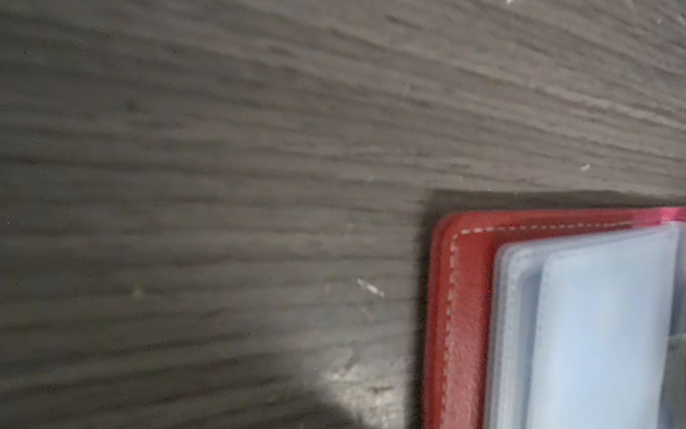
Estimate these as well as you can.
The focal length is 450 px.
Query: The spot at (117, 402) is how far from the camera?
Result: approx. 2.5 inches
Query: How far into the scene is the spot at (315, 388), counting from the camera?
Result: approx. 3.0 inches
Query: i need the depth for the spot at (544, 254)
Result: approx. 3.3 inches
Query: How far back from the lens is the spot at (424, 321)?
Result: approx. 3.3 inches
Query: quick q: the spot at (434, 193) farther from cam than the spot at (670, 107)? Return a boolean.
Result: false
